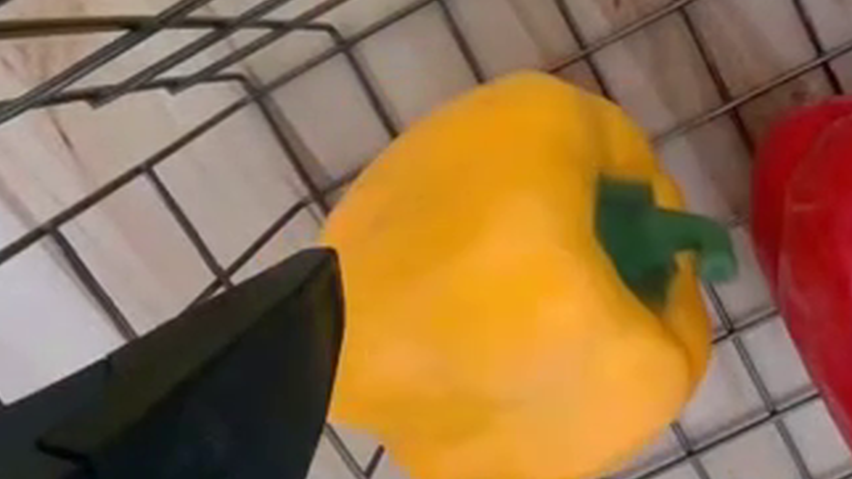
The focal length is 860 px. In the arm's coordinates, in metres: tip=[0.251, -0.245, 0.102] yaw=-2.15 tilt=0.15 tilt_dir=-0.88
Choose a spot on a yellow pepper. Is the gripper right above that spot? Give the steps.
Yellow pepper: at (514, 284)
Going straight down, the gripper lands at: (604, 211)
Error right in the picture ≈ -0.015 m
Error up in the picture ≈ -0.010 m
Picture right, in the arm's axes = (cos(yaw), sin(yaw)) = (cos(-2.15), sin(-2.15)) = (-0.547, -0.837)
Picture up, in the arm's axes = (-sin(yaw), cos(yaw)) = (0.837, -0.547)
Move = error right × picture right + error up × picture up = -0.015 × (-0.547, -0.837) + (-0.010) × (0.837, -0.547) = (0.000, 0.018) m
Goal = tip + move = (0.251, -0.245) + (0.000, 0.018) = (0.251, -0.227) m
Distance to move = √(0.000² + 0.018²) = 0.018 m
Lined up (within 0.02 m)? 0.018 < 0.02, so yes
